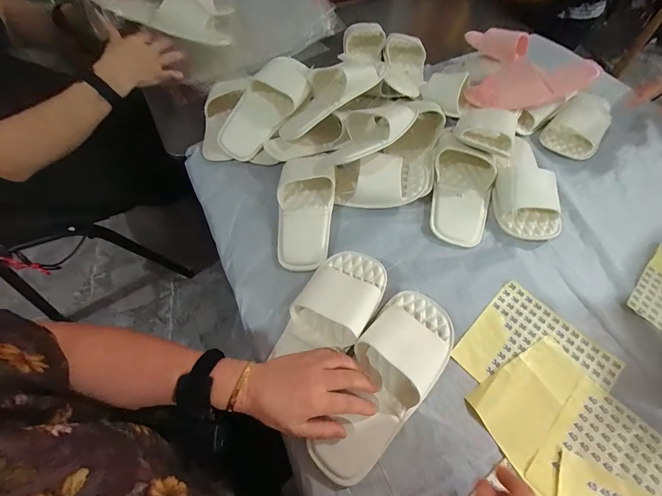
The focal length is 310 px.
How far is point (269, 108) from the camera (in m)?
0.567
